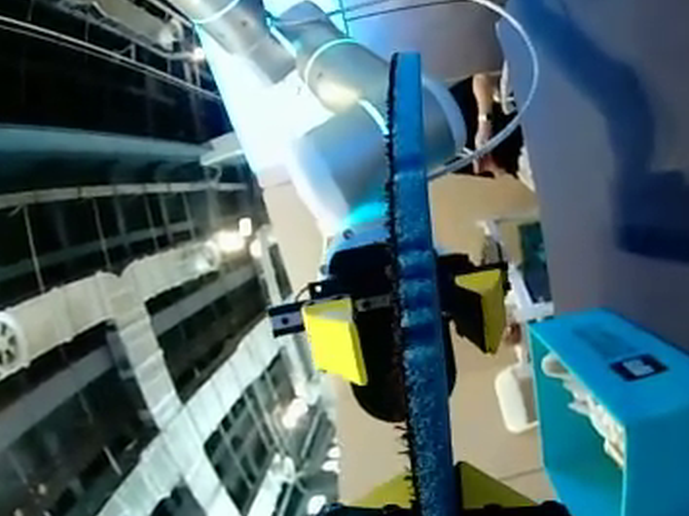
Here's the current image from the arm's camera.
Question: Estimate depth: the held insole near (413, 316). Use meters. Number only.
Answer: 0.07

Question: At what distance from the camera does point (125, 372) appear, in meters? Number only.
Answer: 4.30

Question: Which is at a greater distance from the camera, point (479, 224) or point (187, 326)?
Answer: point (187, 326)

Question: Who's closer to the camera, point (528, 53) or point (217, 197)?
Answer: point (528, 53)

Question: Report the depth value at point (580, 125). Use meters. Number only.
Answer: 0.54

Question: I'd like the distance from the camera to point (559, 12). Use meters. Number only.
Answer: 0.50

